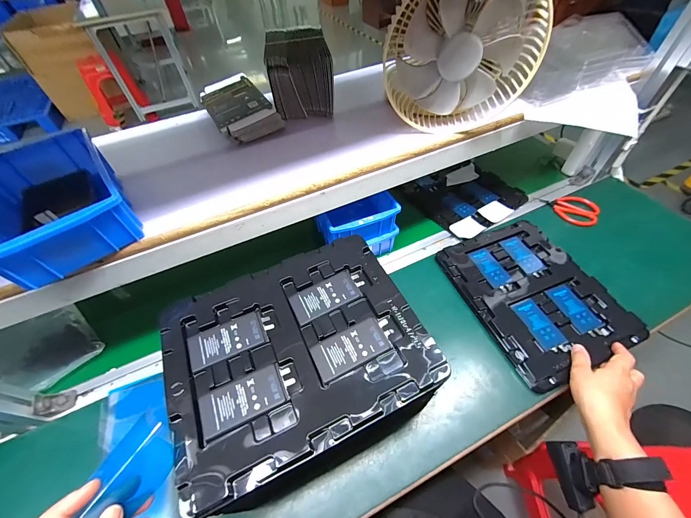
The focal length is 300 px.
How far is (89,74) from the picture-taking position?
1.971 m

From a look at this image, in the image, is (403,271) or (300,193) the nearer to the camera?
(300,193)

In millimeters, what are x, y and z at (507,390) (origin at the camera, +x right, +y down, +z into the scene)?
(242, 196, 443)

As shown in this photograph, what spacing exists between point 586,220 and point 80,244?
2.799ft

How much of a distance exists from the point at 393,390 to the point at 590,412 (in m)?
0.269

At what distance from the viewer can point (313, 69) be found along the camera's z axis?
1.448 feet

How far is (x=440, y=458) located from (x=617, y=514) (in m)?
0.184

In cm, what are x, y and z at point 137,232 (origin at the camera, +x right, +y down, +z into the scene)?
(-23.9, -3.1, 34.2)

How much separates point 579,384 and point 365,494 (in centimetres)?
31.3

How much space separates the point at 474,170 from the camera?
734 mm

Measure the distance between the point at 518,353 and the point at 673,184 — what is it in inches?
78.95

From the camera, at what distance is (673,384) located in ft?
3.489

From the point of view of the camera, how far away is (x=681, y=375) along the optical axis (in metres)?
1.051

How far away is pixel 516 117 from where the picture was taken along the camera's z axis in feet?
1.570

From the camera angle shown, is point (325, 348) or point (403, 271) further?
point (403, 271)

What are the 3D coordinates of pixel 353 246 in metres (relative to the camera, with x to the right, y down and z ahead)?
(0.010, -0.017, 0.403)

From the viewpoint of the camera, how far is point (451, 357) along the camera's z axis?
0.487 m

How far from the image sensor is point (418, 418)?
425 millimetres

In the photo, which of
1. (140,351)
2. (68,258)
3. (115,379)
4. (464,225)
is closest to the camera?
(68,258)

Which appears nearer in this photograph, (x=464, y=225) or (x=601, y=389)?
(x=601, y=389)

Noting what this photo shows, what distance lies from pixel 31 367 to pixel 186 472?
0.416m

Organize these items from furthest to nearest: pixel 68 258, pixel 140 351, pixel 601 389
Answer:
pixel 140 351
pixel 601 389
pixel 68 258

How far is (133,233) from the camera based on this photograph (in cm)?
33.6
